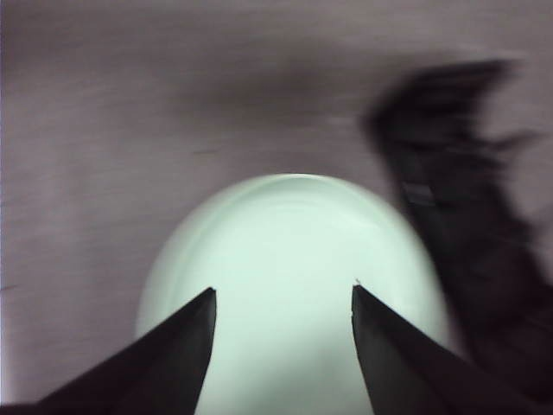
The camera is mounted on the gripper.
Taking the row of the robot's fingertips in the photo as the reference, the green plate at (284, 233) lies above it.
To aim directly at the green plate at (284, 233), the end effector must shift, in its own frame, down.
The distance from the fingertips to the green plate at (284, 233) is 16 centimetres.
